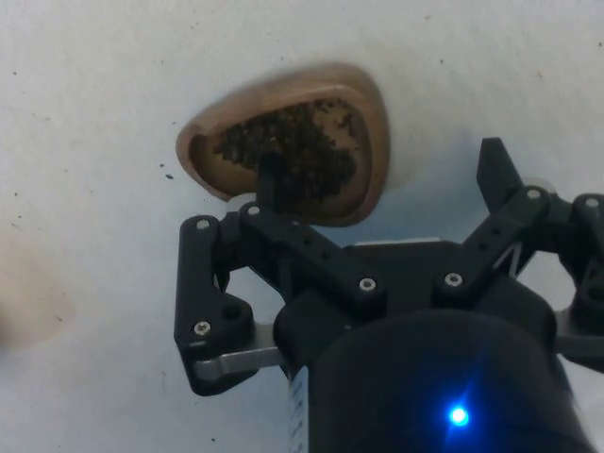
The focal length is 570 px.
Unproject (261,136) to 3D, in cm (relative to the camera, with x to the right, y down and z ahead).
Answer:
(-1.9, -4.6, 26.1)

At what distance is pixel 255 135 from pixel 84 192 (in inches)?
4.09

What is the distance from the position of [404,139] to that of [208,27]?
10.0cm

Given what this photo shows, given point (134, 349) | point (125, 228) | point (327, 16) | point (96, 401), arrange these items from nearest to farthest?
point (327, 16) → point (125, 228) → point (134, 349) → point (96, 401)

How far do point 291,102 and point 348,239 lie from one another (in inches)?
3.77

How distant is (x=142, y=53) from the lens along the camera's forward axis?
0.831 ft

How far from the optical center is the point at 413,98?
0.841ft

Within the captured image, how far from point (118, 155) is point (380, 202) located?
13.3 cm

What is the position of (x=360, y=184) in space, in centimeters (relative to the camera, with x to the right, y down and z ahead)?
(2.8, -2.5, 27.5)

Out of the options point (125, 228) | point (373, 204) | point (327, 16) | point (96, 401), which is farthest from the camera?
point (96, 401)

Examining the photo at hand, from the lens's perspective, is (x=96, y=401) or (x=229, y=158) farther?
(x=96, y=401)

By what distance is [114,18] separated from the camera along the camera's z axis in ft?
0.80

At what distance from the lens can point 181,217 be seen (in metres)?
0.31

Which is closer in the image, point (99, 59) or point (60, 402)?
point (99, 59)

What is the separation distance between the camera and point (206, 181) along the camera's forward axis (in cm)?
27.3

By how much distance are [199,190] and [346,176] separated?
0.08m

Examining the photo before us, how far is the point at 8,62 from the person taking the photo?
26.1 centimetres

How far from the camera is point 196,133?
9.91 inches

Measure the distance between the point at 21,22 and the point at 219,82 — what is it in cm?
8.7

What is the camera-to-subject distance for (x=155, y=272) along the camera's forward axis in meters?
0.33

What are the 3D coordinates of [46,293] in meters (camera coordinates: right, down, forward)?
(-0.156, 0.034, 0.351)

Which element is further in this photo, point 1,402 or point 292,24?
point 1,402

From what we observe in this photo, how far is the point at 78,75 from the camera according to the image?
26.2 centimetres
